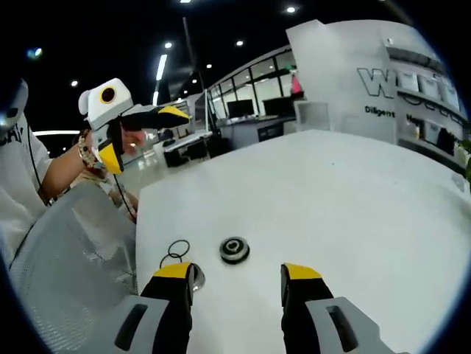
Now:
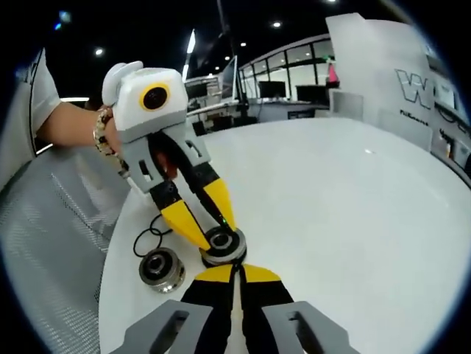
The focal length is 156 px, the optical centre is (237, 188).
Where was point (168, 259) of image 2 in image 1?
[195, 268]
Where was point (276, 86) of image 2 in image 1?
[244, 105]
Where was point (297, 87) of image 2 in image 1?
[264, 101]
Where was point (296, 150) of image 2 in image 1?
[266, 176]
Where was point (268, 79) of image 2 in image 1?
[236, 98]
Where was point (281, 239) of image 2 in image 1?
[262, 244]
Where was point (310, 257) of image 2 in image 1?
[282, 252]
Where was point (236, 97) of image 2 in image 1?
[209, 127]
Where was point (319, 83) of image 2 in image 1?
[285, 95]
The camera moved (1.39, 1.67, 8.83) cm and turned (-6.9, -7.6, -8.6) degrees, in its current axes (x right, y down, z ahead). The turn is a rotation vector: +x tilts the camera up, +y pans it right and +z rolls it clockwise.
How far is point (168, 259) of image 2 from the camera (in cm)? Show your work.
Match in image 1: (195, 268)
Lens distortion: too large to triangulate
Depth by eye ~ 11.5 cm
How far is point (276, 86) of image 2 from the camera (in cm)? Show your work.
Match in image 1: (244, 105)
Lens distortion: too large to triangulate
Depth by eye ~ 232.6 cm
